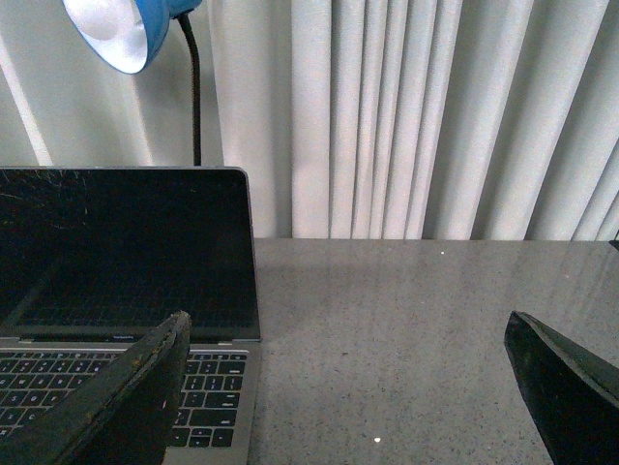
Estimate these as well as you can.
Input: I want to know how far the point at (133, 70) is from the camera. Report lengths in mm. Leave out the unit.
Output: 382
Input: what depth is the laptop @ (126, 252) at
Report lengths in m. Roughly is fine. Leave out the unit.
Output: 0.36
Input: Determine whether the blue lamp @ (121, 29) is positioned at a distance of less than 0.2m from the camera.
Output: no
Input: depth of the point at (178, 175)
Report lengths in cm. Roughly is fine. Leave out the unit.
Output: 31
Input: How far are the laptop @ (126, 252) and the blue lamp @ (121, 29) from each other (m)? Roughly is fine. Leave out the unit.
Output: 0.21
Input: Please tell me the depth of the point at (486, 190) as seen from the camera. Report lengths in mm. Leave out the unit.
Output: 621
